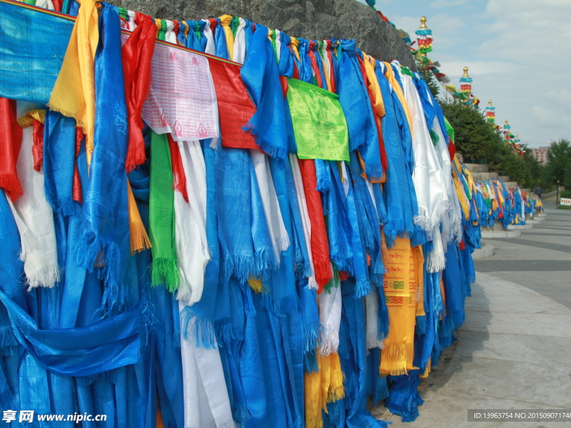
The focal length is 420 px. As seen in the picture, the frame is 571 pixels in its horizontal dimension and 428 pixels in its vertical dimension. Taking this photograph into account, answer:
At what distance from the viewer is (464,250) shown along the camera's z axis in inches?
149

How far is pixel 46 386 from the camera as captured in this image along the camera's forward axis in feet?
5.03

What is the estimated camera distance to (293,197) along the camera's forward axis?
2150mm

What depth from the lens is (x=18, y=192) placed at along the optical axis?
151 cm

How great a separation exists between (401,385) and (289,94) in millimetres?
2045

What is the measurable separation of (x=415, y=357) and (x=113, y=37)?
2643 mm

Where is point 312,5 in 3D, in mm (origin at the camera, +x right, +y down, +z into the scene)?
(168, -1295, 2591)

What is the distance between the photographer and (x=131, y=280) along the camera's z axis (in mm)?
1682

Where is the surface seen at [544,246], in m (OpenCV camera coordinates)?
(6.63, 0.83, 10.53)

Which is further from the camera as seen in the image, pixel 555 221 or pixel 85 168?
pixel 555 221

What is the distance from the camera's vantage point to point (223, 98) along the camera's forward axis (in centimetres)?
201

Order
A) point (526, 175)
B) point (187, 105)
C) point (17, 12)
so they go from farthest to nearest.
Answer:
point (526, 175) → point (187, 105) → point (17, 12)

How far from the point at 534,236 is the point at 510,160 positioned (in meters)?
7.36

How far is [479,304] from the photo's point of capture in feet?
16.4

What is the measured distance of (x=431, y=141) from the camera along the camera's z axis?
296 cm

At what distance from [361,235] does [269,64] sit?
1034 millimetres

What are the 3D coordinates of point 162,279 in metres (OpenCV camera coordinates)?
(-0.50, 0.27, 1.71)

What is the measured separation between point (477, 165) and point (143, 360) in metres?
14.7

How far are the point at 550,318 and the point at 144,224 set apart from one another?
14.7 ft

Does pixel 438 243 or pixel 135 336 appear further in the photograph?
pixel 438 243

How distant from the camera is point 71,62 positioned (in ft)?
5.26

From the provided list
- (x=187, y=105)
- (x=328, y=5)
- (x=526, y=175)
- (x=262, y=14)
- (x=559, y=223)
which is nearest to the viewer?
(x=187, y=105)

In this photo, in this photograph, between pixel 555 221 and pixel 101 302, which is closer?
pixel 101 302
